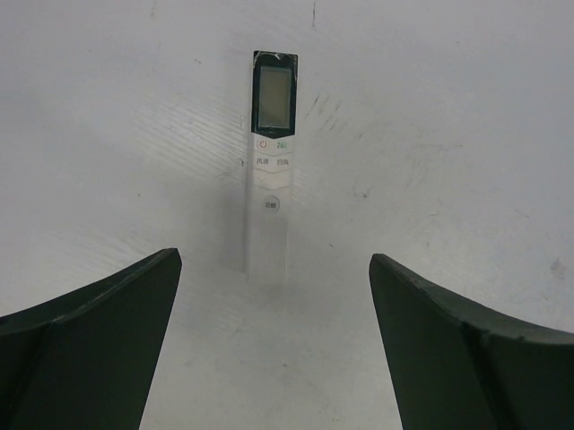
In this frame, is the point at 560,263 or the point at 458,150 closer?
the point at 458,150

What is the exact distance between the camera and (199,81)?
241 millimetres

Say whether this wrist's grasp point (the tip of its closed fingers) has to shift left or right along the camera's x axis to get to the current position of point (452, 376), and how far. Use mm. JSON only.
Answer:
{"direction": "right", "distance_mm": 41}

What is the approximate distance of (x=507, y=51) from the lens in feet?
0.915

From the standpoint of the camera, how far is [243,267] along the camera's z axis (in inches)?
10.28

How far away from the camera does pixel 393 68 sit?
26.4 cm

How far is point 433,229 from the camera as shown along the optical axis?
28.5 centimetres

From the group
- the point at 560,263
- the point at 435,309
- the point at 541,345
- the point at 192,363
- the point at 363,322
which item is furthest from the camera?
the point at 560,263

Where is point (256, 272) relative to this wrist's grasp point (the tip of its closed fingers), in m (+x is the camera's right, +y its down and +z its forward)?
(-0.017, 0.023, 0.114)

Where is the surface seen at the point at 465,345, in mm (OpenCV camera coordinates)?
(36, 25, 69)

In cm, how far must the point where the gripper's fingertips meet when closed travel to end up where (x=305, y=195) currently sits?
12.1

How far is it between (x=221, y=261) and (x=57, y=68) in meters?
0.166

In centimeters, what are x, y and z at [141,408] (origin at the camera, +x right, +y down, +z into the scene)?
(-4.7, 6.2, 11.5)

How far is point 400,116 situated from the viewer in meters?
0.269

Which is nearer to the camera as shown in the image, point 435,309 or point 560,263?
point 435,309

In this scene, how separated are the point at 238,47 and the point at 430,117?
0.505ft

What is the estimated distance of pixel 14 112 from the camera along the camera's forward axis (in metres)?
0.223

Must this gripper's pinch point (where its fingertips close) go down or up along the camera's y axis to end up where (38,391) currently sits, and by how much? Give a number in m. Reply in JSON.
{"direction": "down", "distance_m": 0.017}

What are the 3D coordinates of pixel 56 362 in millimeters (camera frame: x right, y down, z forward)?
(-48, 30, 73)

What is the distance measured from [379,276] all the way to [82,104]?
218 mm

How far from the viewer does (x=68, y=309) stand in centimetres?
8.4

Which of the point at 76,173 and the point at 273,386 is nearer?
the point at 76,173

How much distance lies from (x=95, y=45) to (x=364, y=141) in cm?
19.6

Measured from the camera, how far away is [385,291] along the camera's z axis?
12.5cm

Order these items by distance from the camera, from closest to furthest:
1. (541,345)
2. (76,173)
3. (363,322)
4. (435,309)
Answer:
(541,345)
(435,309)
(76,173)
(363,322)

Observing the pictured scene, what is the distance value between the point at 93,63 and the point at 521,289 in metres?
0.380

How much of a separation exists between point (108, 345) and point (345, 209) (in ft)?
0.669
